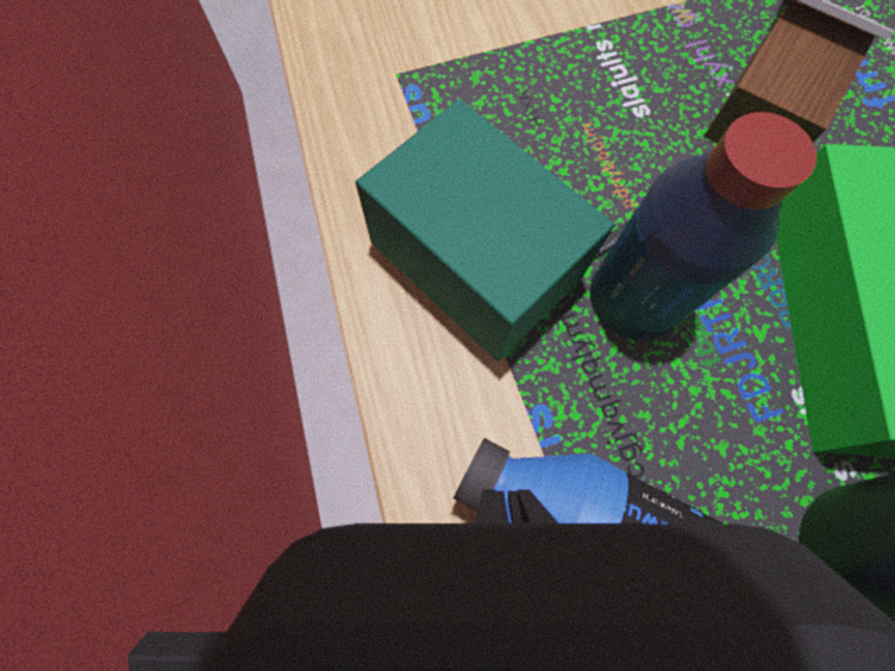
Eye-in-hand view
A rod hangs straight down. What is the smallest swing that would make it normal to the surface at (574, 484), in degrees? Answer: 40°.
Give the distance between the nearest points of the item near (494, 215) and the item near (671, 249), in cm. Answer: 0.5 centimetres.
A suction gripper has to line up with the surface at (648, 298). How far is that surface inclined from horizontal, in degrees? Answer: 90°.
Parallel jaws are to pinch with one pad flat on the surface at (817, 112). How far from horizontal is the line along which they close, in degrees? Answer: 90°.
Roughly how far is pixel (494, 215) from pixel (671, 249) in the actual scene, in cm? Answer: 7.7 centimetres.
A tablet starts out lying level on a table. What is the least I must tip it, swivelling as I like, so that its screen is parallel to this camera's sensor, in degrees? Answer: 19°.
